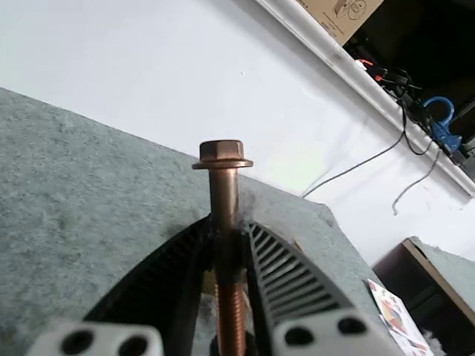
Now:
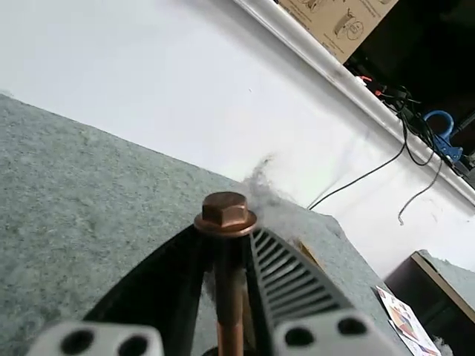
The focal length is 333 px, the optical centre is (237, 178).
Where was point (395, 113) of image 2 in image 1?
[395, 99]
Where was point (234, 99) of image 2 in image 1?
[224, 82]
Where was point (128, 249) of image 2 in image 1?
[102, 250]
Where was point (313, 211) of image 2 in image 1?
[306, 199]
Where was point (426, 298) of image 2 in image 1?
[416, 285]
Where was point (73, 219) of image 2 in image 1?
[40, 217]
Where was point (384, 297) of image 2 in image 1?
[374, 290]
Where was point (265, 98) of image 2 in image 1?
[258, 82]
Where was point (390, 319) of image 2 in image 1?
[380, 313]
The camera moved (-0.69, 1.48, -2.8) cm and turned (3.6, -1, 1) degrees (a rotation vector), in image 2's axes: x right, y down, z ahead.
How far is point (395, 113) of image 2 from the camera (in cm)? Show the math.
Same point in image 1: (395, 99)
Lens distortion: small
With the camera's turn undone = (395, 99) rotated by (-3.6, 1, -1) degrees = (399, 117)
Parallax in x = 399 - 395 = 4 px, too small to triangulate
Depth: about 63.4 cm
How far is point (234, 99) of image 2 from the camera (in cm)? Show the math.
Same point in image 1: (224, 82)
Lens distortion: small
With the camera's turn undone = (224, 82) rotated by (-3.6, 1, -1) degrees = (229, 105)
Parallax in y = 105 - 99 = 6 px, too small to triangulate
Depth: about 50.3 cm
